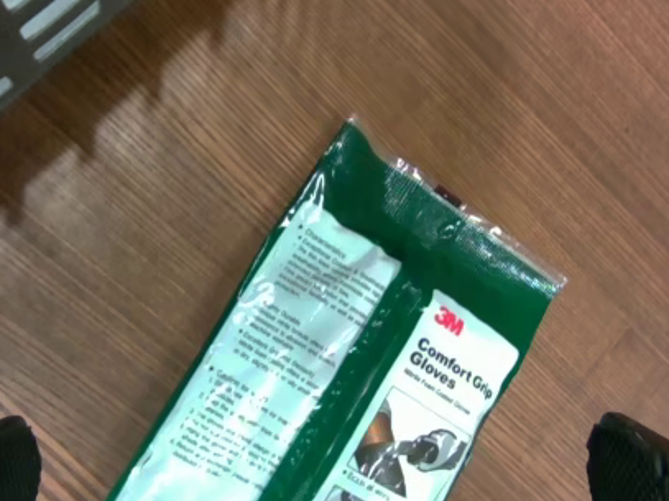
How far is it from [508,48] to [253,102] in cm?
13.3

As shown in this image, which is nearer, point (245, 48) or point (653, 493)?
point (653, 493)

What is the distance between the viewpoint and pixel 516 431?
0.26 meters

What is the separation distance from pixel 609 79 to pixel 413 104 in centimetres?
11.5

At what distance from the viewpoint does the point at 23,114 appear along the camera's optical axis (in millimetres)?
206

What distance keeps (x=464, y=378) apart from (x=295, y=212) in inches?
4.19

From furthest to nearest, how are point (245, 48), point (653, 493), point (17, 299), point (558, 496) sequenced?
1. point (558, 496)
2. point (245, 48)
3. point (17, 299)
4. point (653, 493)

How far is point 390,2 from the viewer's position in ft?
0.83

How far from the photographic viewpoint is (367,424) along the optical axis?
8.84 inches

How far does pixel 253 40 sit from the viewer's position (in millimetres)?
233

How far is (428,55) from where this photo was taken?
25.6 centimetres

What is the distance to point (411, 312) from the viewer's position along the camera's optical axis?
0.23 m

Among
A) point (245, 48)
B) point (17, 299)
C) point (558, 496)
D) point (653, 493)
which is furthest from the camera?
point (558, 496)

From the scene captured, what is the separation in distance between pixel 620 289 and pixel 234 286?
20.2 cm

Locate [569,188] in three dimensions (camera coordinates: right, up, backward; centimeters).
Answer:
(12.0, 3.2, -27.7)

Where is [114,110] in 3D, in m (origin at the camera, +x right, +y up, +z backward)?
(-0.090, 0.057, -0.215)

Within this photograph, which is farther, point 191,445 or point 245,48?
point 245,48

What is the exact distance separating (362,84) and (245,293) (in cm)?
11.0

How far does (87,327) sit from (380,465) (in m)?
0.13

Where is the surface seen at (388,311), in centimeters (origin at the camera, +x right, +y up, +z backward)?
(2.3, -2.6, -23.0)

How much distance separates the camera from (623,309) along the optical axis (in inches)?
11.21

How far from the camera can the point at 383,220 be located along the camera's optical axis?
23.9 cm

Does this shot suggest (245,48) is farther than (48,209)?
Yes
